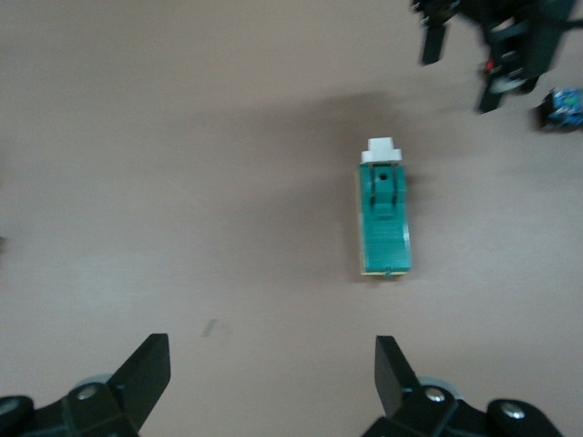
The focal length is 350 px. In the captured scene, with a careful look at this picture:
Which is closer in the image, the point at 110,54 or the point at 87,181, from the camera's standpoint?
the point at 87,181

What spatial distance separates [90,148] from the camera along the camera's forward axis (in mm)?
455

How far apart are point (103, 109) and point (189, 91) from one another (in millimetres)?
121

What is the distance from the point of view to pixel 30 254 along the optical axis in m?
0.408

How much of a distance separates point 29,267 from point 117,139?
18.4cm

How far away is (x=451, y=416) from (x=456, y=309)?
27.5 cm

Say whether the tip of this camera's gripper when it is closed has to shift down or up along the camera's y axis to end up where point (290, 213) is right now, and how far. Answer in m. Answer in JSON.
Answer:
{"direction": "up", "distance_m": 0.072}

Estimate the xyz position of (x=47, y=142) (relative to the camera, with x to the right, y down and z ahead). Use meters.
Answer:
(-0.328, -0.107, 0.466)

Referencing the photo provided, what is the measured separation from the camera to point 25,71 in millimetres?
518

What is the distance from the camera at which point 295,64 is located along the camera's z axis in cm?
47.6

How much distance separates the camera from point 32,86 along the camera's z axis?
506mm

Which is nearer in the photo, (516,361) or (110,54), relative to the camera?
(516,361)

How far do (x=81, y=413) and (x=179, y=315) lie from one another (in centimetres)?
27.9

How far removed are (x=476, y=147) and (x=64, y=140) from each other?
20.49 inches

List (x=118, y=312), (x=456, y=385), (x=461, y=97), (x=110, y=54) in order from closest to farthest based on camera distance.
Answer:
(x=456, y=385) < (x=118, y=312) < (x=461, y=97) < (x=110, y=54)

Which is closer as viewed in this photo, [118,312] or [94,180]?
[118,312]

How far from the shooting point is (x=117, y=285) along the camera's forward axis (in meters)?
0.384

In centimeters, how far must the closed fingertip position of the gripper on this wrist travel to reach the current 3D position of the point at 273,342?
19.3

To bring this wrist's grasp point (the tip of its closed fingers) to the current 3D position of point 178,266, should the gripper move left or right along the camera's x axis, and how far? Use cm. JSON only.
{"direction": "left", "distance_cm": 11.7}

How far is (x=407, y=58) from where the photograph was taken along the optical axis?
46.2cm

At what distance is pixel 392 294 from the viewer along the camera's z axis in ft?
1.163

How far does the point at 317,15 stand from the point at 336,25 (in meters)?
0.035

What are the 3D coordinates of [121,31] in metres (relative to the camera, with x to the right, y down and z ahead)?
(-0.262, -0.290, 0.531)

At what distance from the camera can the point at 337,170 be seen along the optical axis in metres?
0.411

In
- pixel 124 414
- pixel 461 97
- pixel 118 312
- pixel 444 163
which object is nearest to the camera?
pixel 124 414

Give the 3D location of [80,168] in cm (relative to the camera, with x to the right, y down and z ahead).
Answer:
(-27.2, -6.8, 44.5)

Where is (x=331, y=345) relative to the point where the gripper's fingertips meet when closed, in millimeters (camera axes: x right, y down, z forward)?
(46, 57, 178)
